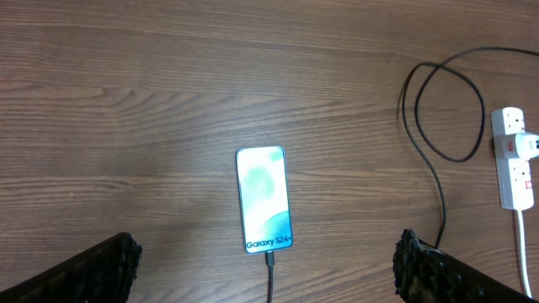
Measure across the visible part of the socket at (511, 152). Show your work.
True span ≈ 20.4 cm
Edge pixels: (506, 108), (518, 209)
Span in pixels = √((518 - 506)² + (209 - 108)²) = 102 px
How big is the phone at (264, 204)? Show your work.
True span ≈ 15.8 cm
Edge pixels: (259, 147), (269, 250)
Span in pixels = √((269 - 259)² + (250 - 147)²) = 103 px
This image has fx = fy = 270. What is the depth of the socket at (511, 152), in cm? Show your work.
Depth = focal length × true span / span in pixels = 270 × 20.4 / 102 = 54.0 cm
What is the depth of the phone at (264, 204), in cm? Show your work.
Depth = focal length × true span / span in pixels = 270 × 15.8 / 103 = 41.4 cm
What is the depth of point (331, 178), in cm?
46.3
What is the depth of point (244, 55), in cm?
44.0
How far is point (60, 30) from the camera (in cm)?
37.4
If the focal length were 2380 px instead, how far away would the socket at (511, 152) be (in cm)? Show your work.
Depth = focal length × true span / span in pixels = 2380 × 20.4 / 102 = 476.0 cm
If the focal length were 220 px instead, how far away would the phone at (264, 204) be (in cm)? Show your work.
Depth = focal length × true span / span in pixels = 220 × 15.8 / 103 = 33.7 cm
